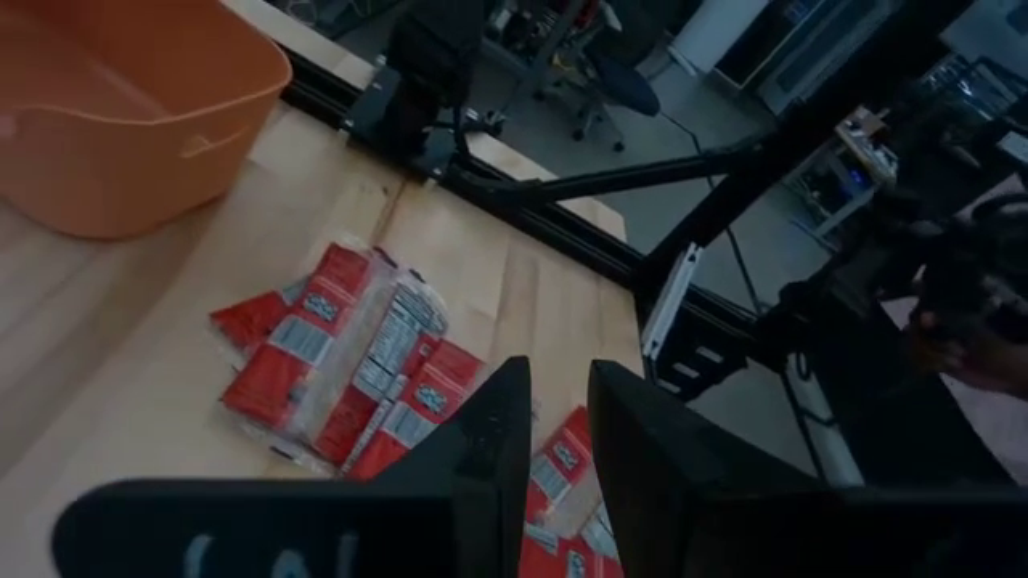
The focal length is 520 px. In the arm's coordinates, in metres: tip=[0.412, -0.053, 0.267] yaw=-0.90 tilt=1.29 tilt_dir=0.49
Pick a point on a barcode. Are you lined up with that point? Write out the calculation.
Barcode: at (297, 337)
Going straight down, the gripper lands: below the picture
Error right in the picture ≈ -0.051 m
Error up in the picture ≈ 0.187 m
Picture right, in the arm's axes = (cos(yaw), sin(yaw)) = (cos(-0.90), sin(-0.90)) = (0.622, -0.783)
Picture up, in the arm's axes = (-sin(yaw), cos(yaw)) = (0.783, 0.622)
Move = error right × picture right + error up × picture up = -0.051 × (0.622, -0.783) + 0.187 × (0.783, 0.622) = (0.115, 0.156) m
Goal = tip + move = (0.412, -0.053) + (0.115, 0.156) = (0.527, 0.103) m
Length of the move = √(0.115² + 0.156²) = 0.194 m
Lined up (within 0.02 m)? 0.194 ≥ 0.02, so no
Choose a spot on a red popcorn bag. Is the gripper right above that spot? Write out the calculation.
Red popcorn bag: at (562, 463)
Going straight down, the gripper lands: below the picture
Error right in the picture ≈ 0.181 m
Error up in the picture ≈ 0.175 m
Picture right, in the arm's axes = (cos(yaw), sin(yaw)) = (cos(-0.90), sin(-0.90)) = (0.622, -0.783)
Picture up, in the arm's axes = (-sin(yaw), cos(yaw)) = (0.783, 0.622)
Move = error right × picture right + error up × picture up = 0.181 × (0.622, -0.783) + 0.175 × (0.783, 0.622) = (0.250, -0.033) m
Goal = tip + move = (0.412, -0.053) + (0.250, -0.033) = (0.662, -0.086) m
Length of the move = √(0.250² + (-0.033)²) = 0.252 m
Lined up (within 0.02 m)? 0.252 ≥ 0.02, so no
